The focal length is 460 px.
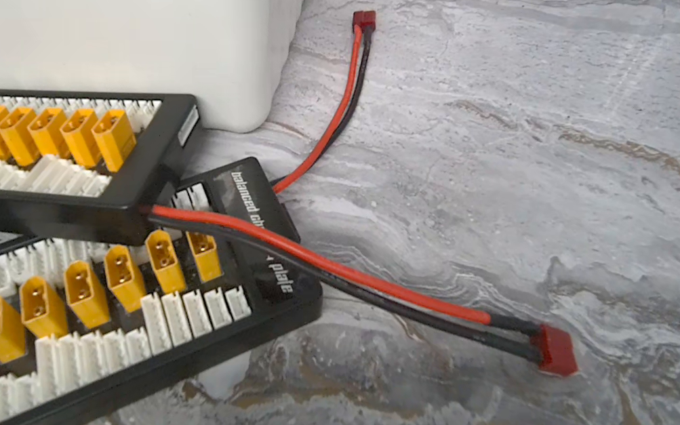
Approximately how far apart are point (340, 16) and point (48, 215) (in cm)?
20.4

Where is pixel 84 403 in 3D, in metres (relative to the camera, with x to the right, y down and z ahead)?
(-0.078, 0.054, 0.131)

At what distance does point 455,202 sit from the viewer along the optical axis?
0.667ft

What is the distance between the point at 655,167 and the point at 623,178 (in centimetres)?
1.8

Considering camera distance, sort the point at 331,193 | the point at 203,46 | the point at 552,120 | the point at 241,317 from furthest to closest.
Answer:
the point at 552,120, the point at 331,193, the point at 203,46, the point at 241,317

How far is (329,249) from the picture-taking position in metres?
0.185

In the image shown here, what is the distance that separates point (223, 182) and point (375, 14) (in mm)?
153

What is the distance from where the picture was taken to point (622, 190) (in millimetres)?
214

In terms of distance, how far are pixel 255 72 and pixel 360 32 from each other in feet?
0.328

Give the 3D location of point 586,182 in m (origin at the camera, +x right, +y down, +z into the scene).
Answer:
(0.106, -0.013, 0.216)

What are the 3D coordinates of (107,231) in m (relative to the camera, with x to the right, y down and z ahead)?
(-0.082, 0.006, 0.151)

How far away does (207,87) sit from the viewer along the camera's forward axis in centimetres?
18.9

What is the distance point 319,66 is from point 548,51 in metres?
0.130

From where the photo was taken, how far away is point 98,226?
0.150 m

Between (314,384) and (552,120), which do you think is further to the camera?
(552,120)

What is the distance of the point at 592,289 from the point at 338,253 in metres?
0.095

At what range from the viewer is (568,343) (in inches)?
6.41

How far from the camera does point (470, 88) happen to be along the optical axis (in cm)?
24.9

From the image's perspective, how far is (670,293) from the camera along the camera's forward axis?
18.6 cm

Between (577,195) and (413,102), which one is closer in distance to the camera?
(577,195)

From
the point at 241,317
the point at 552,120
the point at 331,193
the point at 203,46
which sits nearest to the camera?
the point at 241,317

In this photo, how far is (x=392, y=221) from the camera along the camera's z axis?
7.69 inches

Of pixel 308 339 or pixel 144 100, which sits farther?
pixel 144 100
